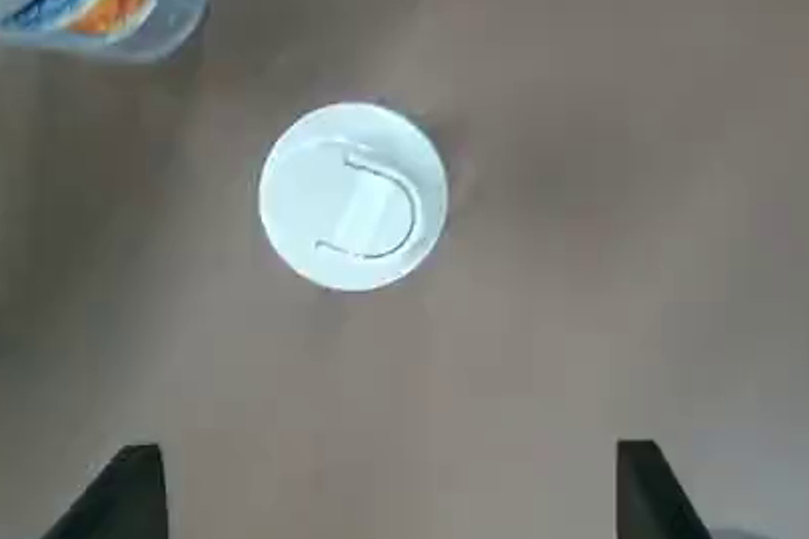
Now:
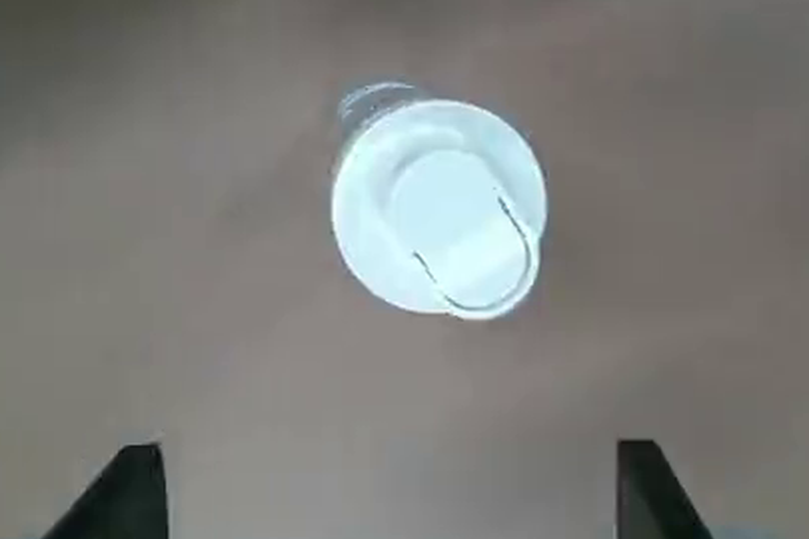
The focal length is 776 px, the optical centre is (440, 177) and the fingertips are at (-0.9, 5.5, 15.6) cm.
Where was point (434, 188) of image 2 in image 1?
[297, 184]
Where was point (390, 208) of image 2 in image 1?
[279, 217]
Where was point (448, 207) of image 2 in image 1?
[318, 191]
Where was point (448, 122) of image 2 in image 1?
[307, 134]
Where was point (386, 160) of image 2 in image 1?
[268, 186]
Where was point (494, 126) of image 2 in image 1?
[340, 113]
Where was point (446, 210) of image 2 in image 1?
[318, 195]
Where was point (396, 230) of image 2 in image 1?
[291, 235]
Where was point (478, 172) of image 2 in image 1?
[330, 153]
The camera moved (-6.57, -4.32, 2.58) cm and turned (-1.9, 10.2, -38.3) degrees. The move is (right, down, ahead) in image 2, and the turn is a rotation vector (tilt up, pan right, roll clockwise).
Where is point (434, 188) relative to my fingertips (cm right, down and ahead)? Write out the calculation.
Match in image 1: (297, 184)
Lens distortion: small
Without the rotation = (297, 184) rotated by (1.9, -10.2, 38.3) degrees = (195, 19)
Parallax in x = 195 - 434 = -239 px
Pixels from centre = 195 - 440 = -245 px
Depth = (focal length * move right - pixels from centre * move ahead) / parallax = (776 * (-6.57) - (-245) * 2.58) / (-239) = (-5098.32 - (-632.1)) / (-239) = -4466.22 / (-239) = 18.7 cm
Right of the camera = (x - centre x) * depth / focal length = (434 - 440) * 18.7 / 776 = -0.1 cm
Down from the camera = (y - centre y) * depth / focal length = (188 - 177) * 18.7 / 776 = 0.3 cm
Offset = (right, down, depth) - fingertips = (-0.1, 0.3, 18.7) - (-0.9, 5.5, 15.6) = (0.8, -5.2, 3.1) cm
Between the fingers? no
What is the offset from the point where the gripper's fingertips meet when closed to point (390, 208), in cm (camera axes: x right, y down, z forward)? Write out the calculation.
Match in image 1: (279, 217)
Lens distortion: small
Without the rotation = (279, 217) rotated by (1.9, -10.2, 38.3) degrees = (157, 34)
Parallax in x = 157 - 390 = -233 px
Pixels from centre = 157 - 440 = -283 px
Depth = (focal length * move right - pixels from centre * move ahead) / parallax = (776 * (-6.57) - (-283) * 2.58) / (-233) = (-5098.32 - (-730.14)) / (-233) = -4368.18 / (-233) = 18.7 cm
Right of the camera = (x - centre x) * depth / focal length = (390 - 440) * 18.7 / 776 = -1.2 cm
Down from the camera = (y - centre y) * depth / focal length = (208 - 177) * 18.7 / 776 = 0.7 cm
Offset = (right, down, depth) - fingertips = (-1.2, 0.7, 18.7) - (-0.9, 5.5, 15.6) = (-0.3, -4.8, 3.1) cm
Between the fingers? no
